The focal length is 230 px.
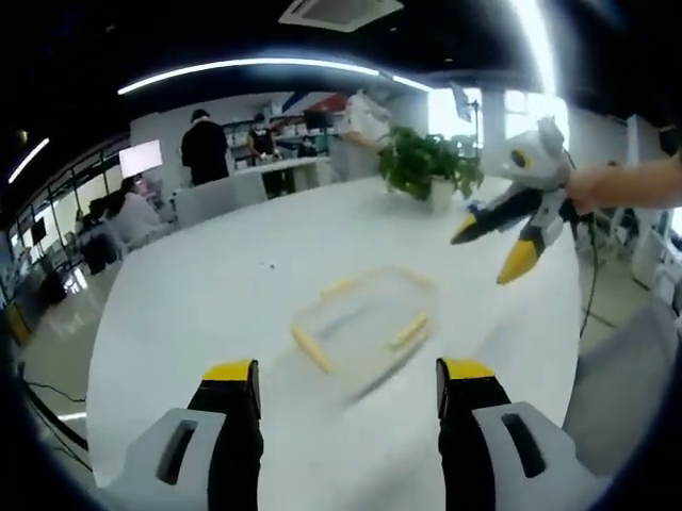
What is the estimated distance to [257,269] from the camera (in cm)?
47.1

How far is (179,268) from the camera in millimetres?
492

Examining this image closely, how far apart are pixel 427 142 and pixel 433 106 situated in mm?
5201

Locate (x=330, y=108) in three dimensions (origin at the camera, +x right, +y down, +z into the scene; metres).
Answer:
(-0.407, -3.633, 4.656)

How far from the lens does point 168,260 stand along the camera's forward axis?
54.4 cm

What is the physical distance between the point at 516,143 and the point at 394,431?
1.117 feet

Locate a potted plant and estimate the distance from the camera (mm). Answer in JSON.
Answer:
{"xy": [426, 165], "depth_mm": 620}

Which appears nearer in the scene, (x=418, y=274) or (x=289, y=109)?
(x=418, y=274)

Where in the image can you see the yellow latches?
(311, 348)

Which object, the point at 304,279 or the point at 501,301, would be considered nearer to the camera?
the point at 501,301

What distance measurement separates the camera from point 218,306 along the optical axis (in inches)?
14.31

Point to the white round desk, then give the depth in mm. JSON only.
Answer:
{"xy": [213, 309], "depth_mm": 355}

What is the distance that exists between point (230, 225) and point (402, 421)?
0.806m

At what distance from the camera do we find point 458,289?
1.223ft

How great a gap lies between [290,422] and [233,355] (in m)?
0.133

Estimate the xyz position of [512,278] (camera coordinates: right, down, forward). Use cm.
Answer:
(15.1, 2.0, 16.8)

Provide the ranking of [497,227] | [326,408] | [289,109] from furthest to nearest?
1. [289,109]
2. [497,227]
3. [326,408]

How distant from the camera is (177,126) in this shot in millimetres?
2849

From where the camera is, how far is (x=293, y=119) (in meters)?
4.400

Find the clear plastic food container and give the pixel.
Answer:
[362, 325]

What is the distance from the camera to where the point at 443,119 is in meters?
4.256
